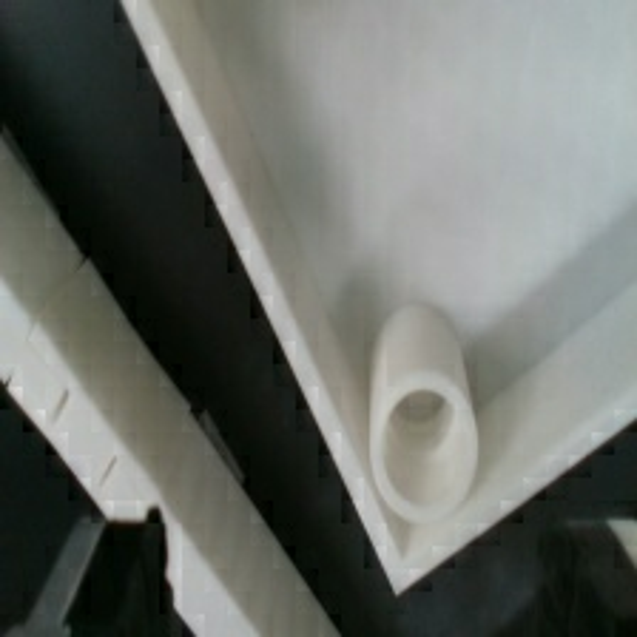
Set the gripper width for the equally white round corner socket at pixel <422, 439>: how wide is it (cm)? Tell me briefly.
The equally white round corner socket at pixel <422, 439>: about 3.1 centimeters.
